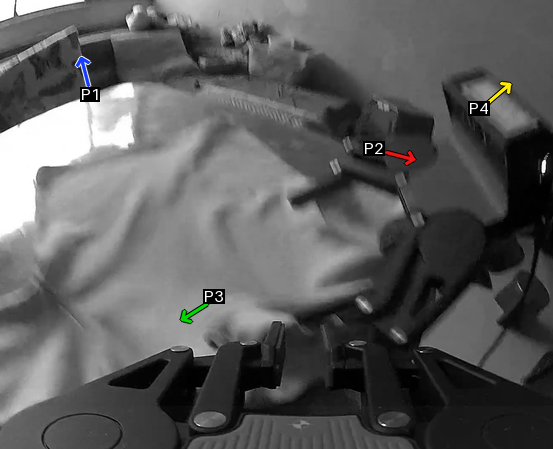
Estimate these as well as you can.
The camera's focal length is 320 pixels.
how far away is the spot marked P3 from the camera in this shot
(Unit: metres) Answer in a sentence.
The camera is 0.181 meters from the spot marked P3.

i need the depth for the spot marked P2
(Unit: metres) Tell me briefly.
Approximately 0.206 meters.

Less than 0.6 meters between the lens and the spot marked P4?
no

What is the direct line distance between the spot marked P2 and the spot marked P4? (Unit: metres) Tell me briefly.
Roughly 1.941 meters in a straight line.

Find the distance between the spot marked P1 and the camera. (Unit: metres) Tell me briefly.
About 1.433 meters.

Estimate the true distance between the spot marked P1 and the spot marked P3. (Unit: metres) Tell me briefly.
Just about 1.999 meters.

